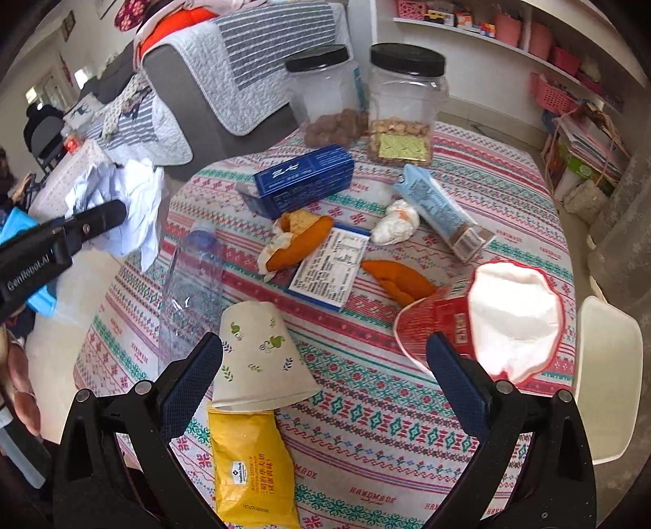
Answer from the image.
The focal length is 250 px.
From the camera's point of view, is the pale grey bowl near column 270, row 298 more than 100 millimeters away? not in view
Does this frame include the flat labelled packet? yep
How far away does the surface at column 221, row 356 sit from the point where this was shot? 105 millimeters
Can you see the patterned tablecloth? yep
